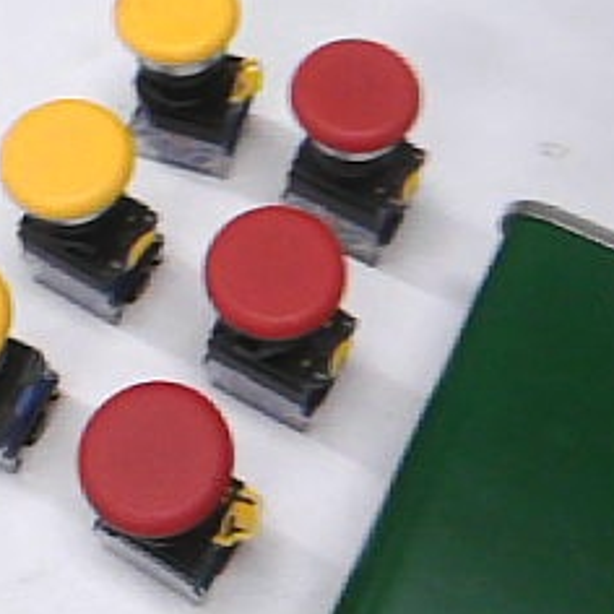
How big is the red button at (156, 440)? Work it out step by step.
Real size ≈ 3.6 cm
Edges: (156, 383), (156, 537)
Apparent size = 537 − 383 = 154 px
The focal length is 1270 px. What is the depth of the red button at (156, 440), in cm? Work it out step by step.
Depth = focal length × real size / apparent size = 1270 × 3.6 / 154 = 29.7 cm
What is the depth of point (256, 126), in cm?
44.1
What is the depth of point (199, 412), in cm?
31.1
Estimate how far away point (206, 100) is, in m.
0.400
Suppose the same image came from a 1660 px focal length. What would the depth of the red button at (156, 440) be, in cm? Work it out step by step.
Depth = focal length × real size / apparent size = 1660 × 3.6 / 154 = 38.8 cm
